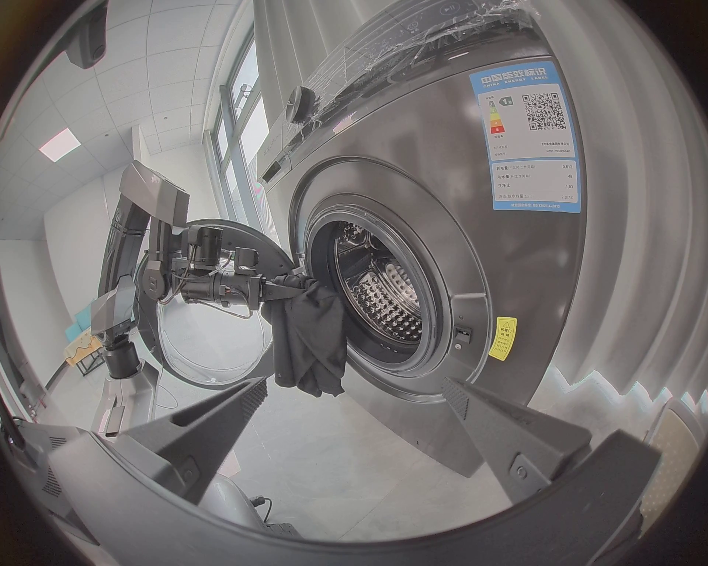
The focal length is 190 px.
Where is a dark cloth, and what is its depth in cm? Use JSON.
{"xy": [308, 321], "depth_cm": 31.5}
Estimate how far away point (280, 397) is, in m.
0.683
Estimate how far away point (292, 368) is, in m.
0.323
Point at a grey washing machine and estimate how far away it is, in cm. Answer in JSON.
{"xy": [384, 201], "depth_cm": 20.8}
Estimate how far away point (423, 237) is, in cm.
19.3
